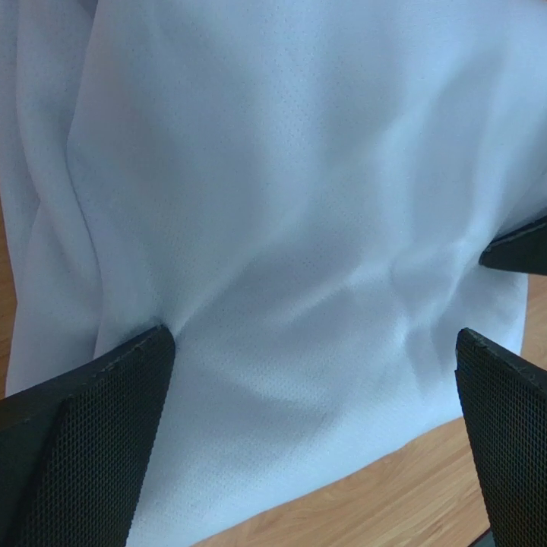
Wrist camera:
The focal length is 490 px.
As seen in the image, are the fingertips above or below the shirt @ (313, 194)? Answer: below
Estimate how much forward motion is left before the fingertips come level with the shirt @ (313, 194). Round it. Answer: approx. 4 cm
